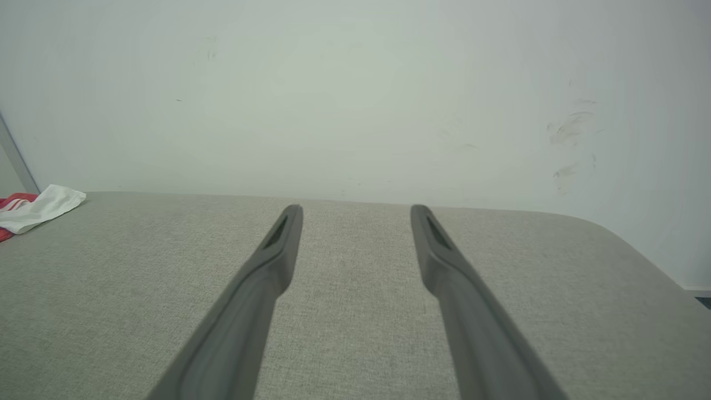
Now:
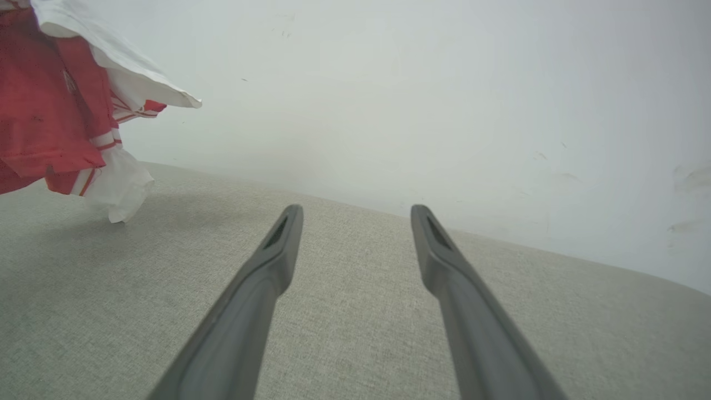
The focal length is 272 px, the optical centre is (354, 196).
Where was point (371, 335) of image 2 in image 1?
[305, 283]
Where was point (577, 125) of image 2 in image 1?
[466, 102]
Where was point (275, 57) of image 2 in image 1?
[203, 76]
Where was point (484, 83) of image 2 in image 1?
[388, 78]
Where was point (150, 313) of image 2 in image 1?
[120, 303]
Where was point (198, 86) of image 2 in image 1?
[132, 112]
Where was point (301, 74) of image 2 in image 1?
[230, 88]
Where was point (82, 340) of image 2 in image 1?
[64, 332]
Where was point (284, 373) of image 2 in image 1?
hidden
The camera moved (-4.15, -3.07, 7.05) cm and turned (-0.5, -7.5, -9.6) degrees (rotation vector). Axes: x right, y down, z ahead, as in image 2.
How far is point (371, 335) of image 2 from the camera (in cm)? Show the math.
Same point in image 1: (305, 283)
Lens distortion: small
Without the rotation = (305, 283) rotated by (0.5, 7.5, 9.6) degrees = (328, 273)
Parallax in y = 273 - 335 = -62 px
Pixels from centre = 273 - 196 = 77 px
Depth = (focal length * move down - pixels from centre * move ahead) / parallax = (272 * (-3.07) - 77 * 7.05) / (-62) = (-835.04 - 542.85) / (-62) = -1377.89 / (-62) = 22.2 cm
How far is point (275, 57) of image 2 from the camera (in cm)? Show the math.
Same point in image 1: (203, 76)
Lens distortion: small
Without the rotation = (203, 76) rotated by (0.5, 7.5, 9.6) degrees = (267, 60)
Parallax in x = 267 - 275 = -8 px, too small to triangulate
Depth by eye: about 53.8 cm
